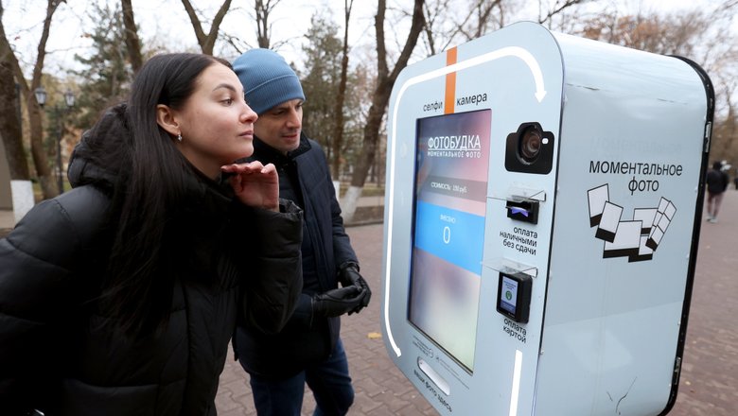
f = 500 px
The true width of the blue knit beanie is 7.0 inches.
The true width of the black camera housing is 4.1 inches.
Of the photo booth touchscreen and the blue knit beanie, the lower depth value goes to the blue knit beanie.
